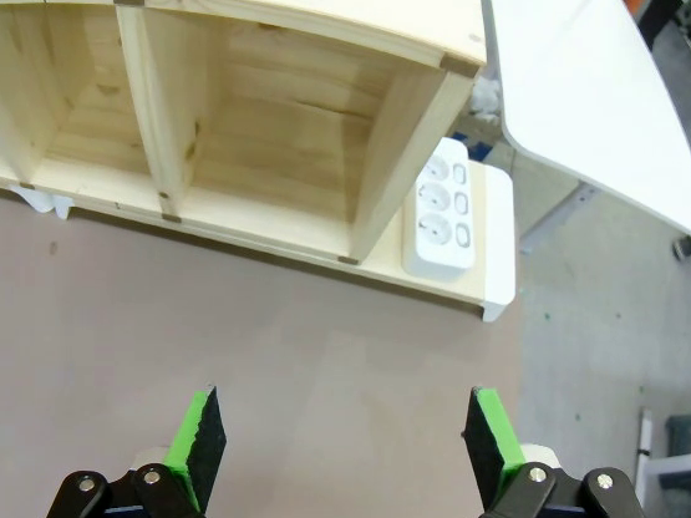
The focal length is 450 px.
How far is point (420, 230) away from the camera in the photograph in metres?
0.471

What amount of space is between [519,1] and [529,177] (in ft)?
3.624

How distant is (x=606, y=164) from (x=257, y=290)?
70.3 cm

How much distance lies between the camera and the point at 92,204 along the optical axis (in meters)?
0.443

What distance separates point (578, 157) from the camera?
29.45 inches

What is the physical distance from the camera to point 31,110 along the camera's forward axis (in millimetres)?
380

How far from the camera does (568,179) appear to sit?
2020 millimetres

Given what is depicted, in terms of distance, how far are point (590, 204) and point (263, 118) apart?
1.963m

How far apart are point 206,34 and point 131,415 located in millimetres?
380

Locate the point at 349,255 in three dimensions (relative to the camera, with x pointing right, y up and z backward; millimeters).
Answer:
(4, 3, -464)

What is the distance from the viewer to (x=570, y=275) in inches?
69.42

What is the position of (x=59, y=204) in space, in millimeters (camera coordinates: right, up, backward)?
(-338, 67, -457)

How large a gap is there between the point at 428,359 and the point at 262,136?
322 millimetres

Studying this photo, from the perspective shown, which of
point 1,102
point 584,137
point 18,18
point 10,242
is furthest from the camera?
point 584,137

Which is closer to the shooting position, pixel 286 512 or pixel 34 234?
pixel 286 512

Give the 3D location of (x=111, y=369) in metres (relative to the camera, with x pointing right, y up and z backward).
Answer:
(-0.248, -0.116, -0.425)

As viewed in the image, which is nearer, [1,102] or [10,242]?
[1,102]

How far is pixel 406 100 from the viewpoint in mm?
345

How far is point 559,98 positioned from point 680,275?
188.2cm

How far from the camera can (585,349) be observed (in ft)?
5.343

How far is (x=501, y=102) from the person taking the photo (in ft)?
2.492

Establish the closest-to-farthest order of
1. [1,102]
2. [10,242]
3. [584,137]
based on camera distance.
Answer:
[1,102] < [10,242] < [584,137]

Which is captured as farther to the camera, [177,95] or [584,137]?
[584,137]
